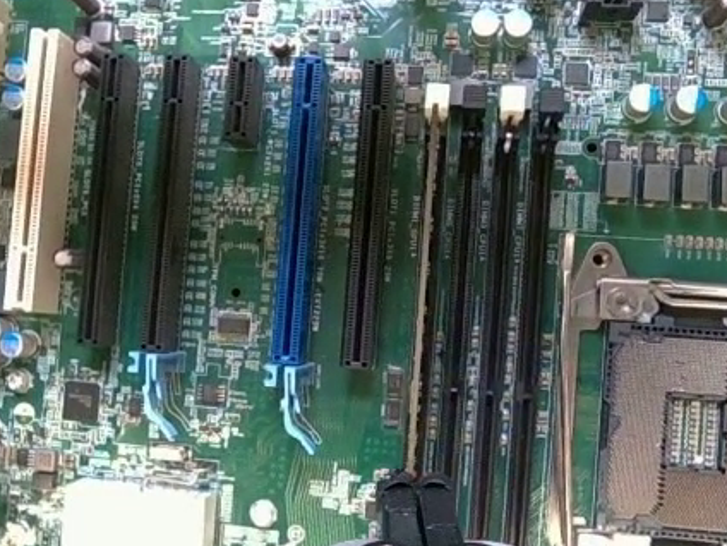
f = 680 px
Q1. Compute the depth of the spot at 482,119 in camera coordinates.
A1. About 0.188 metres.

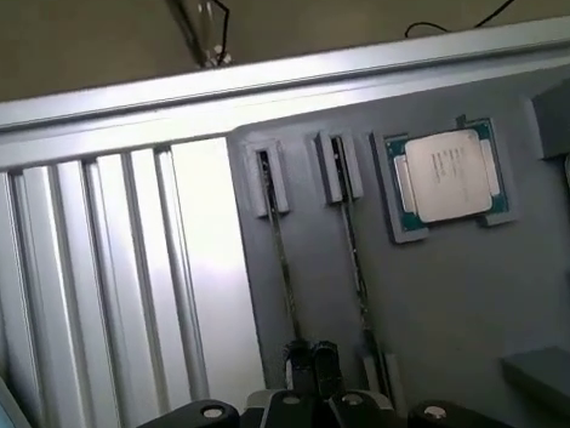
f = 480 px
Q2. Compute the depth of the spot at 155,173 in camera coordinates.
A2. About 0.250 metres.

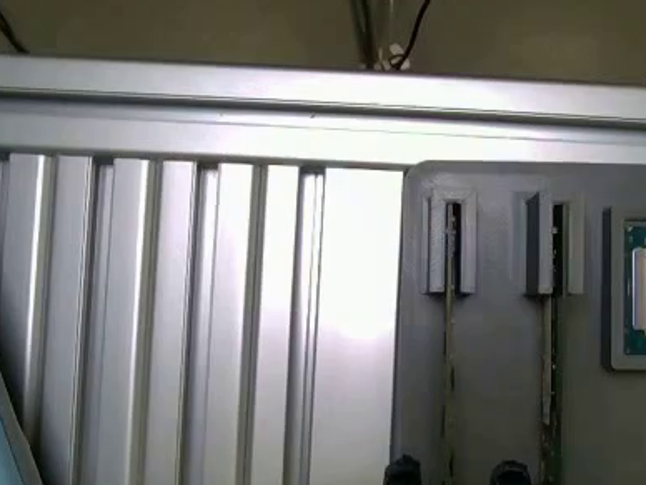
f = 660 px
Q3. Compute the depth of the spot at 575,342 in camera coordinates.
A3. About 0.227 metres.

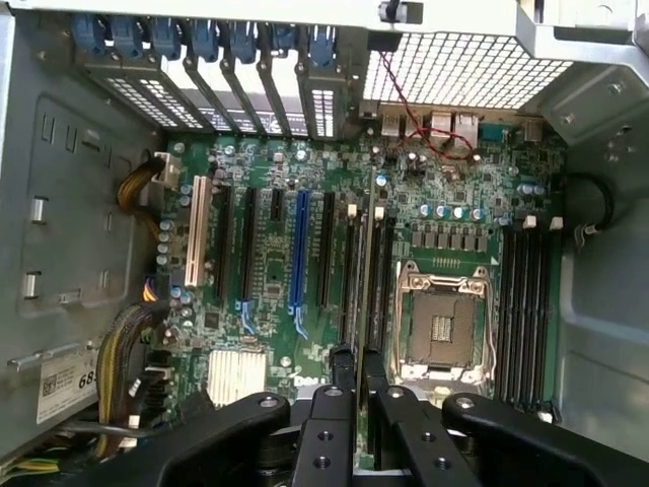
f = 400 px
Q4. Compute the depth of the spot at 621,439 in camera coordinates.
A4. About 0.237 metres.

